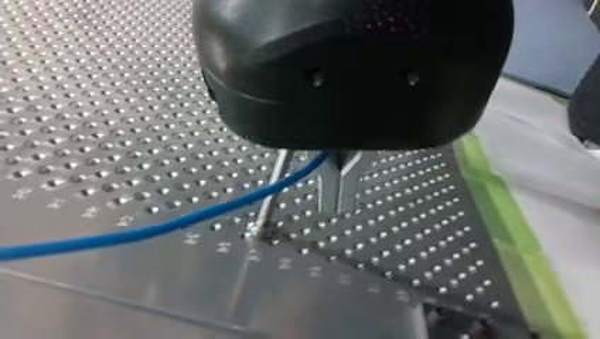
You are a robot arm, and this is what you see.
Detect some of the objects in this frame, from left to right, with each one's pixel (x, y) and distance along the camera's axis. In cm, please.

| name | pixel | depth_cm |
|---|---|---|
| metal rod | [283, 161] | 25.2 |
| green tape | [538, 291] | 32.9 |

